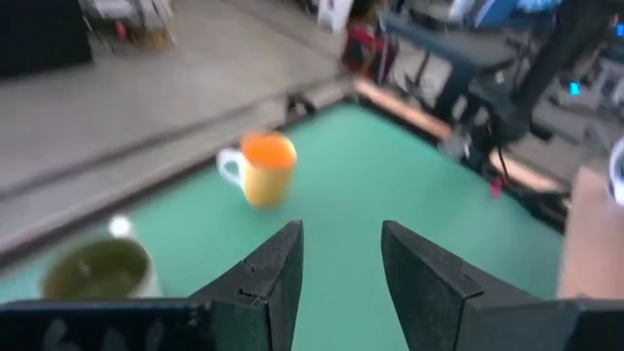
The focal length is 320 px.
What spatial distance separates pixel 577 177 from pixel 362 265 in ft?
1.382

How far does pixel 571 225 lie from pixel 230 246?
19.39 inches

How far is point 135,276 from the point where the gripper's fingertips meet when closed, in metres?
0.369

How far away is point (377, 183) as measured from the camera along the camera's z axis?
2.129 feet

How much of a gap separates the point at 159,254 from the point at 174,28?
3511mm

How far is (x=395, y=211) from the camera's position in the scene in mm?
601

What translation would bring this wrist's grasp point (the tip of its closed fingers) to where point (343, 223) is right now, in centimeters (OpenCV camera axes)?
(4.0, 5.9, 44.1)

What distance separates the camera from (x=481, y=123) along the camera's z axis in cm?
70.6

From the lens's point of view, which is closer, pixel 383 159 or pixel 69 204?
pixel 383 159

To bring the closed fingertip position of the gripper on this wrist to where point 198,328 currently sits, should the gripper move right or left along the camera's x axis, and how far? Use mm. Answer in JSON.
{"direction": "left", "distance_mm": 23}

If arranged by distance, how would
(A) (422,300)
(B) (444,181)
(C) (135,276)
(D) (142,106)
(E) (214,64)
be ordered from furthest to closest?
(E) (214,64)
(D) (142,106)
(B) (444,181)
(C) (135,276)
(A) (422,300)

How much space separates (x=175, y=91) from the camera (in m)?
2.412

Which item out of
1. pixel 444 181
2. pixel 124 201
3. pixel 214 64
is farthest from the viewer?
pixel 214 64

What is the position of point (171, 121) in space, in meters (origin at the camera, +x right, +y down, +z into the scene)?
(-0.973, -0.387, 2.125)

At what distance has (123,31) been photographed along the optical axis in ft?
9.402

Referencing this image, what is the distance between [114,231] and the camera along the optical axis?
1.179ft

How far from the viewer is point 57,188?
1545 mm

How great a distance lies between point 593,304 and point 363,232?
1.699ft

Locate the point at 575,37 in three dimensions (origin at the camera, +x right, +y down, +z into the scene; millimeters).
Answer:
(446, -241, 534)

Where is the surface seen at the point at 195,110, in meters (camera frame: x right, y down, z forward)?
(-0.868, -0.494, 2.286)

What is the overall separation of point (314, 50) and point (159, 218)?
3525 millimetres

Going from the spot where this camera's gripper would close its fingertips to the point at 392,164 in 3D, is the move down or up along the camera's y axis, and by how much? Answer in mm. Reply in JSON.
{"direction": "up", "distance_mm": 51}

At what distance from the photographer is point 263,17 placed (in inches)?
162.25

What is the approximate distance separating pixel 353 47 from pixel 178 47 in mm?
1723

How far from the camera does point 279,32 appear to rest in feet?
12.531

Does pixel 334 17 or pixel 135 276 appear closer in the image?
pixel 135 276
